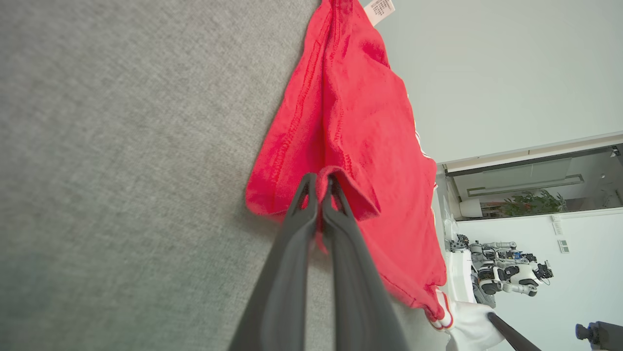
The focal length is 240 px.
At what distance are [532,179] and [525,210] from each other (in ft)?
1.91

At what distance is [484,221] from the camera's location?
11.702ft

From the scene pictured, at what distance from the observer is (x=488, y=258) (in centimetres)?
314.7

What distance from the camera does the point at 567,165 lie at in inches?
140.43

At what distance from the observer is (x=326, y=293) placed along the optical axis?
0.16 metres

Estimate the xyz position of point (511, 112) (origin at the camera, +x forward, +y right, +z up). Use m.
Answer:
(0.868, 0.751, 0.210)

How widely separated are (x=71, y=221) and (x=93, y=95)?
0.04 m

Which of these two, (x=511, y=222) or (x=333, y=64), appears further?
(x=511, y=222)

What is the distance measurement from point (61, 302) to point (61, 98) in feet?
0.20

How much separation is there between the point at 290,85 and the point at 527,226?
4420 millimetres

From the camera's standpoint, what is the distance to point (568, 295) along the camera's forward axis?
251.7cm

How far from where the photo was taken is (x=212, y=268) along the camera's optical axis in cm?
10.4

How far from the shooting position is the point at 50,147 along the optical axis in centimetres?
6.7

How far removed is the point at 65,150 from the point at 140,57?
1.64 inches

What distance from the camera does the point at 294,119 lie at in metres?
0.15

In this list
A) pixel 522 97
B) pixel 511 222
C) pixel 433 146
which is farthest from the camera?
pixel 511 222

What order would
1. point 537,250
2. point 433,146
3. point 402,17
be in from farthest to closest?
point 537,250
point 433,146
point 402,17

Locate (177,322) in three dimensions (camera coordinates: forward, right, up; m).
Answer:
(0.092, -0.053, -0.062)

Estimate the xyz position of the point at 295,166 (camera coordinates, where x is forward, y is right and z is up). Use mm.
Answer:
(144, -10, 1)

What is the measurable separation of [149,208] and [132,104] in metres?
0.04

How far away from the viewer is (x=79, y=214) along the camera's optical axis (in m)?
0.07

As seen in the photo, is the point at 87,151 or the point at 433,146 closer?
the point at 87,151

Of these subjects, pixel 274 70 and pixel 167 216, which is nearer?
pixel 167 216
